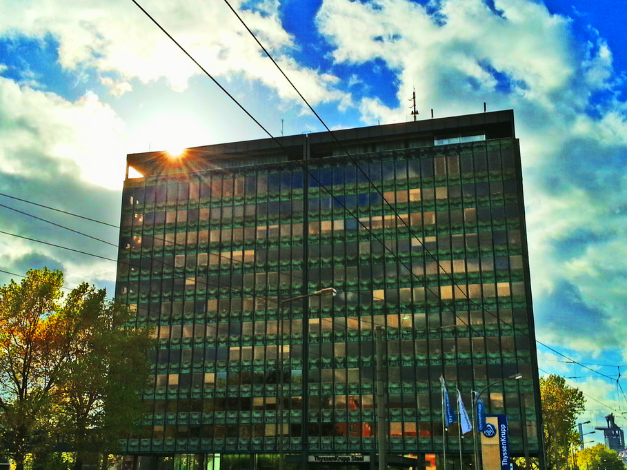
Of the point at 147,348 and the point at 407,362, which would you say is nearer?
the point at 147,348

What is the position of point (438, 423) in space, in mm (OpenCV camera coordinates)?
(13398, 20259, 73185)

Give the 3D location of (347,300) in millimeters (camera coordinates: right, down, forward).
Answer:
(4011, 7667, 79403)

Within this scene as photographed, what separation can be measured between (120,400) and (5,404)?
302 inches

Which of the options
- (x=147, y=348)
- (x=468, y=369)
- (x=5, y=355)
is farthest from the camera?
(x=468, y=369)

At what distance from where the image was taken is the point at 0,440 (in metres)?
46.0

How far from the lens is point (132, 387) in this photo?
2100 inches

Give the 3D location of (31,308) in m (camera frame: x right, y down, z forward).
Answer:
(-20.10, 5.28, 49.37)

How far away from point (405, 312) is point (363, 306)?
500 cm

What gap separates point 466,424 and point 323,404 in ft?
108

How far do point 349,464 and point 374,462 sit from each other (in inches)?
141

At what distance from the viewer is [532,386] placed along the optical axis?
235 ft

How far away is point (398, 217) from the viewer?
76.5 metres

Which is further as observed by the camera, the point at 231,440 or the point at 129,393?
the point at 231,440

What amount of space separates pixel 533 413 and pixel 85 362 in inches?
1824

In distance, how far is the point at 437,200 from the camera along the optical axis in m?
78.7

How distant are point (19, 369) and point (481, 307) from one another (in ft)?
152

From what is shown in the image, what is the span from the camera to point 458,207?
77.9 m

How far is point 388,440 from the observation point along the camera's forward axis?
76.0 metres

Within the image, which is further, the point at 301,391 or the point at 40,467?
the point at 301,391

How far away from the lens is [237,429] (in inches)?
3116

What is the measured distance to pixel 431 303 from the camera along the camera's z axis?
75.5 m

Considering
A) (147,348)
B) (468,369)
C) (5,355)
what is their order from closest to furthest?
(5,355) < (147,348) < (468,369)
